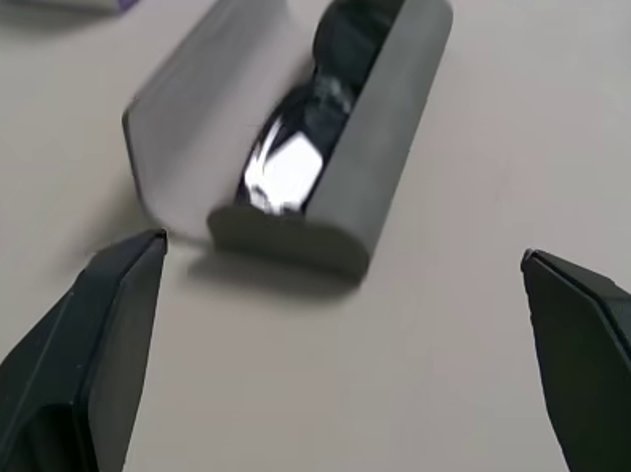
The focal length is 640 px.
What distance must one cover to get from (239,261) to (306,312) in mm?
35

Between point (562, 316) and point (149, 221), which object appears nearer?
point (562, 316)

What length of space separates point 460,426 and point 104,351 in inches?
5.45

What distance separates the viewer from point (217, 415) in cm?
20.3

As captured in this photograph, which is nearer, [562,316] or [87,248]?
[562,316]

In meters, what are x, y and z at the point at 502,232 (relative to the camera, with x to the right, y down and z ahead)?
(0.072, -0.001, 0.248)

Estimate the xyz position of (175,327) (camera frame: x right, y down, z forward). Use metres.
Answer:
(-0.051, 0.033, 0.226)

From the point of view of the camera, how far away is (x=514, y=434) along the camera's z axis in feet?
0.631

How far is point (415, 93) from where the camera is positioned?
253mm

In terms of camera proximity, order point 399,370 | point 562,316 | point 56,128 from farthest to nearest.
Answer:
point 56,128, point 399,370, point 562,316

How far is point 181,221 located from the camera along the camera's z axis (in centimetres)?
24.2

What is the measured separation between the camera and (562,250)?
0.242 meters

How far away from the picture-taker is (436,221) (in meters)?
0.251

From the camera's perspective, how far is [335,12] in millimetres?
300

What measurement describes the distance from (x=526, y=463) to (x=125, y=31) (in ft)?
0.971

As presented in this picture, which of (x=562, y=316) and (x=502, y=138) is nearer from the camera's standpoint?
(x=562, y=316)

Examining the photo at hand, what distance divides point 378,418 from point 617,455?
115 millimetres

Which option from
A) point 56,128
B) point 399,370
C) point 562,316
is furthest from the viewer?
point 56,128

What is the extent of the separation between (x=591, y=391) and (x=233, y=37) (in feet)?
0.709

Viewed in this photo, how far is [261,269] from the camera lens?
23.8 cm

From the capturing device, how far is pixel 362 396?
205 mm

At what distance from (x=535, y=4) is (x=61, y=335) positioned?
32.9cm

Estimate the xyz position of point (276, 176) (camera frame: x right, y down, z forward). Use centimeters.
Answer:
(-1.4, -2.1, 22.5)
